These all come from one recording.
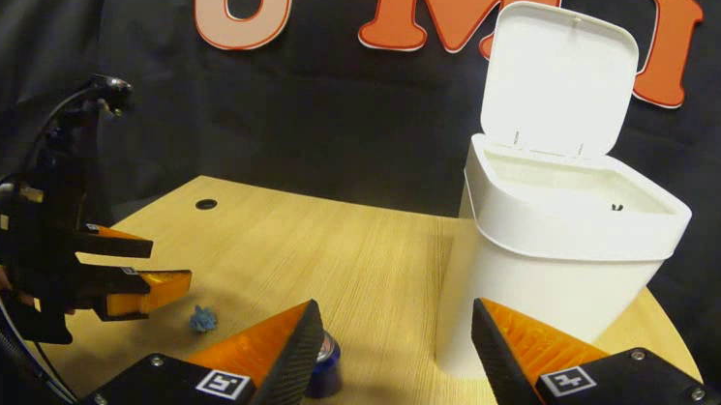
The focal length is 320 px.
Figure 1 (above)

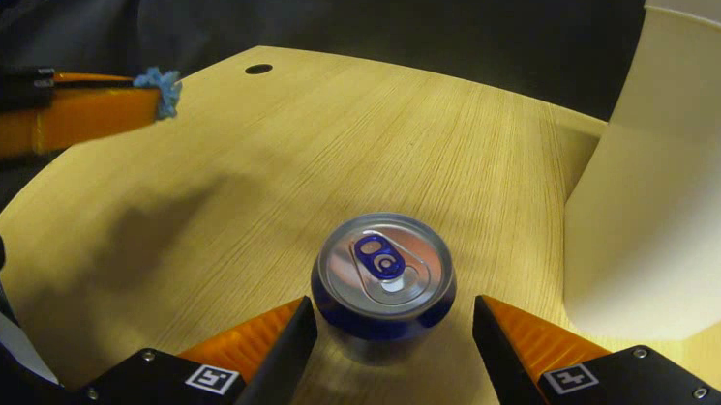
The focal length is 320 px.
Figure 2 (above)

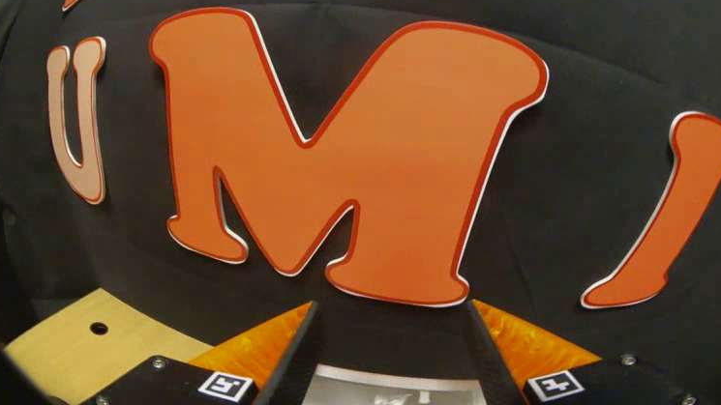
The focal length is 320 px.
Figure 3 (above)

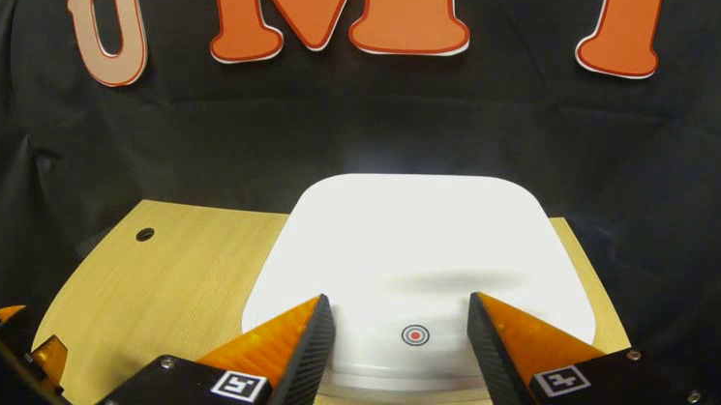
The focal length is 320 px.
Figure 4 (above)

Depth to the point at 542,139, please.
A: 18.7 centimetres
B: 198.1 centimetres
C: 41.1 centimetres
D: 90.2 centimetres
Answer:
C
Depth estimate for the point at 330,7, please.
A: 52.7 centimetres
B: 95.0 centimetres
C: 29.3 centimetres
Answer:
C
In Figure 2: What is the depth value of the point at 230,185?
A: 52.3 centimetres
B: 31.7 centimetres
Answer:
B
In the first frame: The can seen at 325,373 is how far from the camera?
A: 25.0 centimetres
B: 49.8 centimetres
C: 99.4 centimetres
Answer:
A
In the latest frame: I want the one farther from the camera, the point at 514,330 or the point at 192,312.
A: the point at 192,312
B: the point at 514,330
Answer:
A
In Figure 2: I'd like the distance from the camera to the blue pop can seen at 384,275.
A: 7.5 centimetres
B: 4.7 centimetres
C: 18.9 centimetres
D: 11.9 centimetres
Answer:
D
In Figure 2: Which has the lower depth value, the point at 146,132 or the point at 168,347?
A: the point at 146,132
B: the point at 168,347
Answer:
B
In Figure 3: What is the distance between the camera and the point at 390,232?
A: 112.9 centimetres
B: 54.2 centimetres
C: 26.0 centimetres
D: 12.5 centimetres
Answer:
C
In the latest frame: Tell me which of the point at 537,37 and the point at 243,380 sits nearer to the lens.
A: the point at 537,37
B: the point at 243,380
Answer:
B
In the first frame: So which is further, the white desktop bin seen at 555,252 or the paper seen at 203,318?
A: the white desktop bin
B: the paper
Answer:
B
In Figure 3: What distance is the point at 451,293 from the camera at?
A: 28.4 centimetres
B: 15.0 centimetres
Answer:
A
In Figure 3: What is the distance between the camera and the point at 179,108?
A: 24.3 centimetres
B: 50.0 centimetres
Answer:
A
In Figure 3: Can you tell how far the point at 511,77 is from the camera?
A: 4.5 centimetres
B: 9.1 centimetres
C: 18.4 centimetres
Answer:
C
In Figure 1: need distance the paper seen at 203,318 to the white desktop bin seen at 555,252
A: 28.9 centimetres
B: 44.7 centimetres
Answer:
B
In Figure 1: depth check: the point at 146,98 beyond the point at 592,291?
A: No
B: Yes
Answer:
B
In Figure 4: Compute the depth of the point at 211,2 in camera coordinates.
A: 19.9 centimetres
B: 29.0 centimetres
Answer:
B
